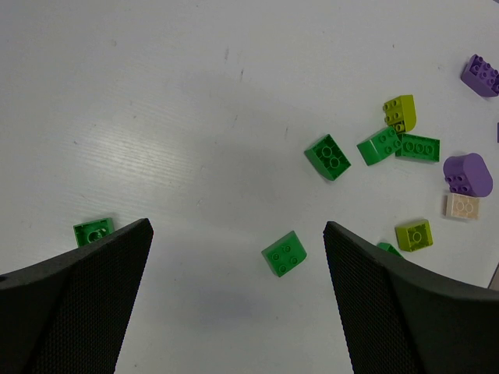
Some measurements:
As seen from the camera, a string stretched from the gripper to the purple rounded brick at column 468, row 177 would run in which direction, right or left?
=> Right.
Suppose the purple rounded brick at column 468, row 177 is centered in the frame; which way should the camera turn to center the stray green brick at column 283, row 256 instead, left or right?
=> Left.
